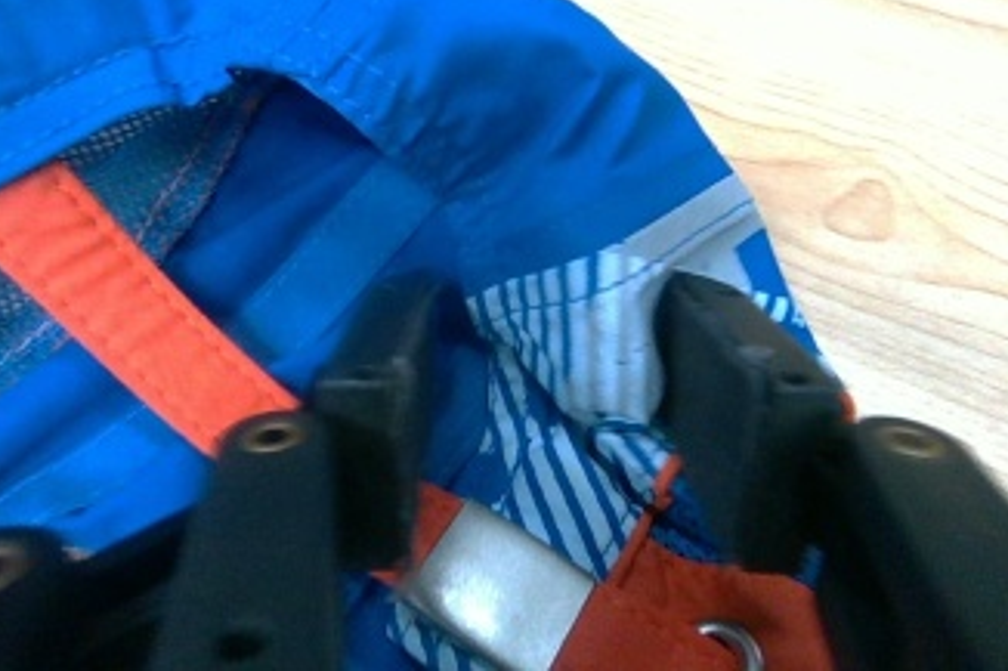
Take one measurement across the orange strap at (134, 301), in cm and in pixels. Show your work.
True size ≈ 1.2 cm
Opposite edges: (88, 348), (162, 274)
Apparent size = √((162 - 88)² + (348 - 274)²) = 105 px
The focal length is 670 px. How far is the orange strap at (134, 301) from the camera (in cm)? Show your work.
Distance from the camera = focal length × true size / apparent size = 670 × 1.2 / 105 = 7.7 cm
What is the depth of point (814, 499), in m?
0.069
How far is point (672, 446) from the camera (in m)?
0.088
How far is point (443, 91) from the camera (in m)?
0.087
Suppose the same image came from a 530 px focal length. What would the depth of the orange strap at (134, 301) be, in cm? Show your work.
Distance from the camera = focal length × true size / apparent size = 530 × 1.2 / 105 = 6.1 cm
